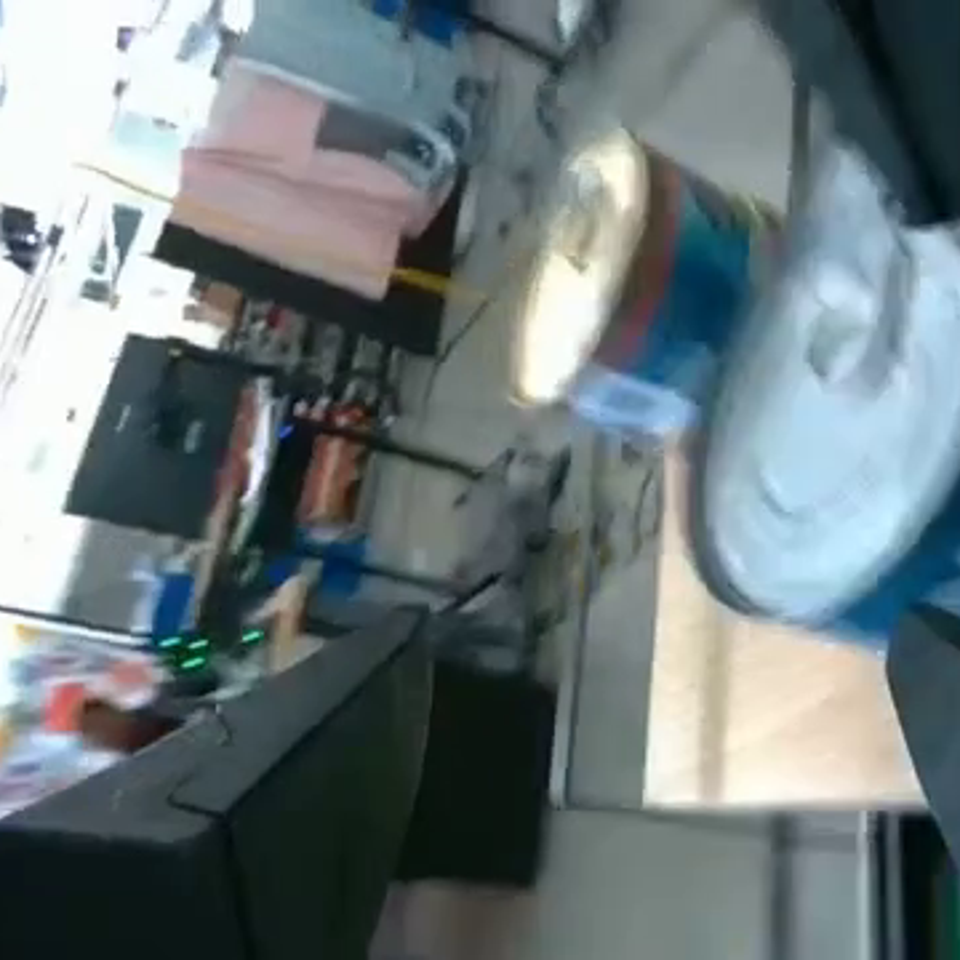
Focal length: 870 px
Relative to the claw's center line in the wrist camera, how far up or down is the blue tin at pixel (929, 457)? -> 1.4 cm up.
Is the blue tin at pixel (929, 457) right of the gripper or left of it? -> Right.
Depth to the blue tin at pixel (929, 457), please. -> Approximately 13.5 cm.
